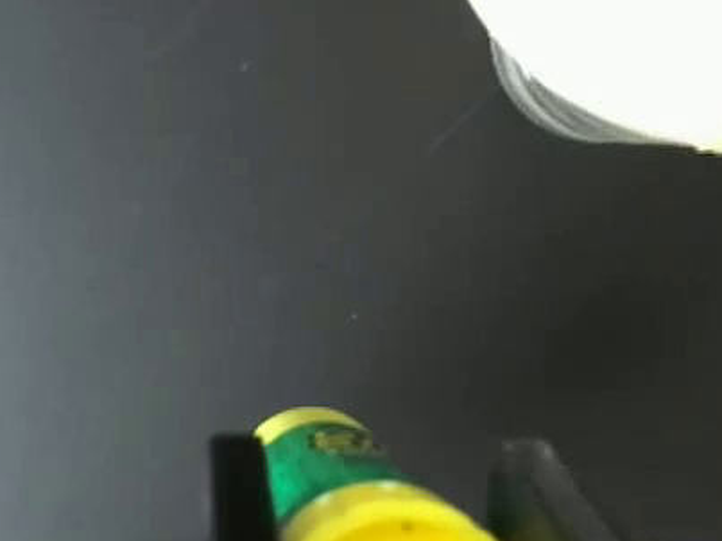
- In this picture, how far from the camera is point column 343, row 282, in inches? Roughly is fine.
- 12 inches
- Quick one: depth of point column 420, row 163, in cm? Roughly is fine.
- 31 centimeters
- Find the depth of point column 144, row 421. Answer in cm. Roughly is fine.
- 30 centimeters
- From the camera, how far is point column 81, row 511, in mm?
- 298 millimeters
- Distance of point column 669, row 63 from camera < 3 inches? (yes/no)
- no
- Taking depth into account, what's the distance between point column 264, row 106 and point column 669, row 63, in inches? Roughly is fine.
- 6 inches
